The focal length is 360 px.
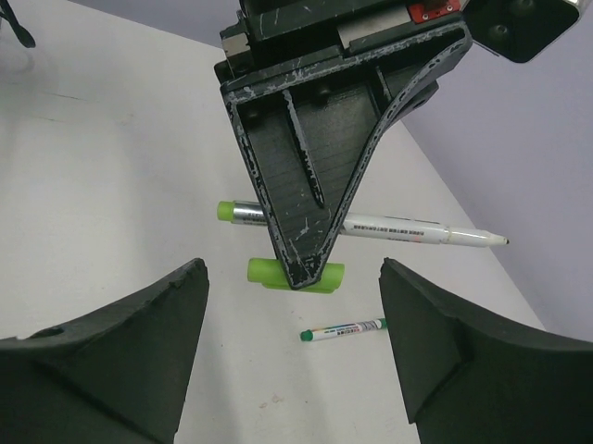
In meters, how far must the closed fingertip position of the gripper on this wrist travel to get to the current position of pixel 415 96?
0.101

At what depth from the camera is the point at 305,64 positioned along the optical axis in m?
0.137

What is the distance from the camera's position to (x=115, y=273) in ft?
0.960

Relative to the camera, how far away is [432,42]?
0.139 metres

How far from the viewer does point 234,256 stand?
0.362 m

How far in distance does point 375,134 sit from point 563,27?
0.095m

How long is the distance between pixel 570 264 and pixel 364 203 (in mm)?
342

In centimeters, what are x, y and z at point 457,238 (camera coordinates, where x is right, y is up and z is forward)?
(6.9, -0.6, 15.7)

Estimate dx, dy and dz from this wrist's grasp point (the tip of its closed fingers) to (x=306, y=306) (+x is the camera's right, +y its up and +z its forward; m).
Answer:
(0.010, -0.066, 0.217)

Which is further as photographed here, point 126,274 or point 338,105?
point 126,274

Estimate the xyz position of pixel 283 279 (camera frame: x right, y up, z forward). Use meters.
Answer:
(-0.006, -0.024, 0.155)

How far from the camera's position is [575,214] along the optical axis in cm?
55.4

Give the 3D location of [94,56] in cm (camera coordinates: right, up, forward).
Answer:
(-25.2, 20.8, 44.1)

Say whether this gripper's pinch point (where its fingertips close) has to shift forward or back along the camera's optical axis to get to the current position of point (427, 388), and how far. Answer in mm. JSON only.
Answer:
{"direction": "back", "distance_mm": 52}

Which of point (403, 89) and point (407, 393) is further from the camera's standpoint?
point (403, 89)

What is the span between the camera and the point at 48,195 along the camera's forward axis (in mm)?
305

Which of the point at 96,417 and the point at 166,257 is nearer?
the point at 96,417

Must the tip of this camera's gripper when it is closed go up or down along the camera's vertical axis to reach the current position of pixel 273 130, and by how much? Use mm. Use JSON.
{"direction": "up", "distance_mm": 57}

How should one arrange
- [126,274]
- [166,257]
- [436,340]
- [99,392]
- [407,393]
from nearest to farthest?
[99,392]
[436,340]
[407,393]
[126,274]
[166,257]

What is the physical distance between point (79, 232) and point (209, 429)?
0.189m

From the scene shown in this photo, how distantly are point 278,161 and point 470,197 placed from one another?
644 millimetres

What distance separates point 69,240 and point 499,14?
0.325 m

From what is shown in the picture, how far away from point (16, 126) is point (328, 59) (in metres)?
0.334

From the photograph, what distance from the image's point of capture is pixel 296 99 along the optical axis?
5.75 inches

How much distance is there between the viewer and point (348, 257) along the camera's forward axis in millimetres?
443

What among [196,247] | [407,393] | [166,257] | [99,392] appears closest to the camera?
[99,392]

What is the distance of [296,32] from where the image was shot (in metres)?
0.133
